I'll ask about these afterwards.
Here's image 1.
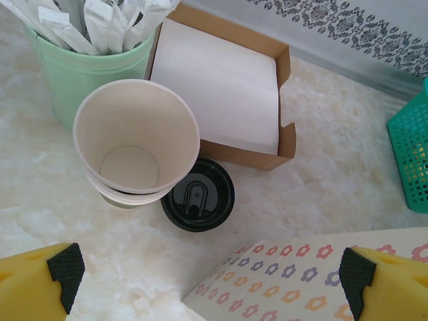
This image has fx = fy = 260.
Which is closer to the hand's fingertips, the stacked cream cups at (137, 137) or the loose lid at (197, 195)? Go with the stacked cream cups.
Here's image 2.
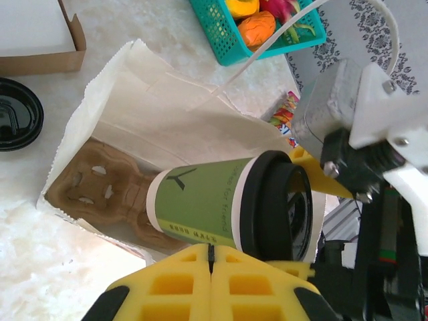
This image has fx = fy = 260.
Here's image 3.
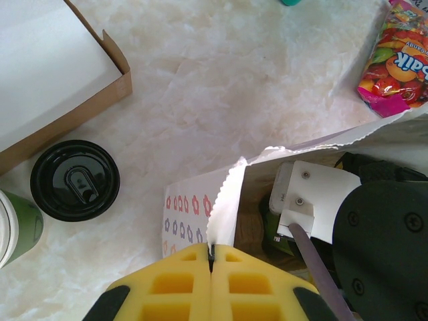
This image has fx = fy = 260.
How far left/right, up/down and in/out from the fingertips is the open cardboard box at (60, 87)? To get to the open cardboard box at (60, 87): 0.180 m left, 0.016 m up and 0.247 m forward.
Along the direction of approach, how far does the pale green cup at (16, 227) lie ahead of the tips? Approx. 0.098 m.
